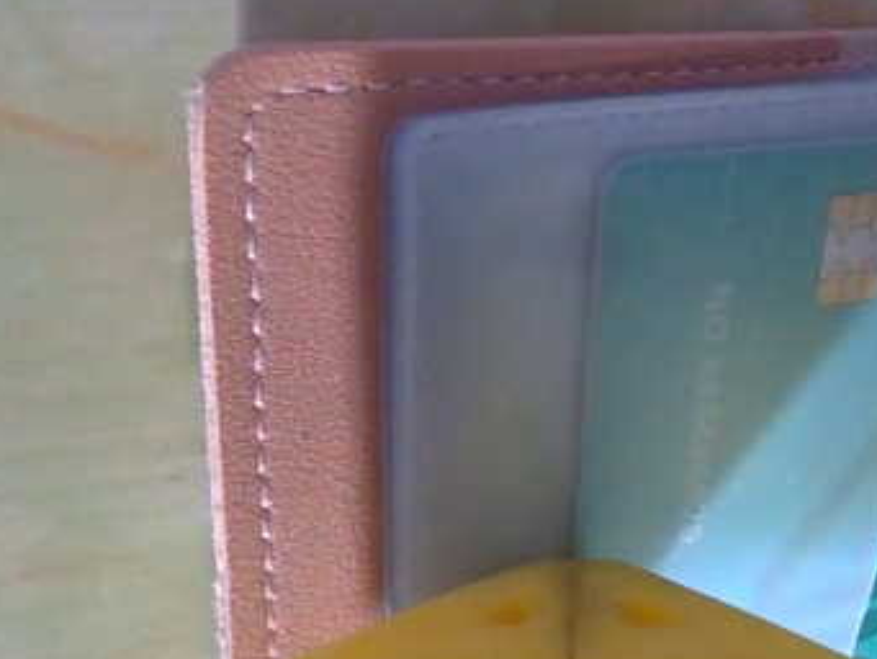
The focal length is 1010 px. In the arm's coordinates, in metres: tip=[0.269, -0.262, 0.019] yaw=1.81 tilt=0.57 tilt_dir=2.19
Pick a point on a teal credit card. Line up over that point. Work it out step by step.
Teal credit card: pixel (767, 366)
Going straight down, the gripper lands at: (572, 552)
Offset right in the picture ≈ 0.018 m
Offset up in the picture ≈ 0.016 m
Picture right, in the arm's axes = (cos(yaw), sin(yaw)) = (cos(1.81), sin(1.81)) = (-0.237, 0.972)
Picture up, in the arm's axes = (-sin(yaw), cos(yaw)) = (-0.972, -0.237)
Move = offset right × picture right + offset up × picture up = 0.018 × (-0.237, 0.972) + 0.016 × (-0.972, -0.237) = (-0.020, 0.014) m
New position = tip + move = (0.269, -0.262) + (-0.020, 0.014) = (0.249, -0.248) m
Distance to move = √((-0.020)² + 0.014²) = 0.024 m
Lined up before the move (within 0.02 m)? 0.024 ≥ 0.02, so no
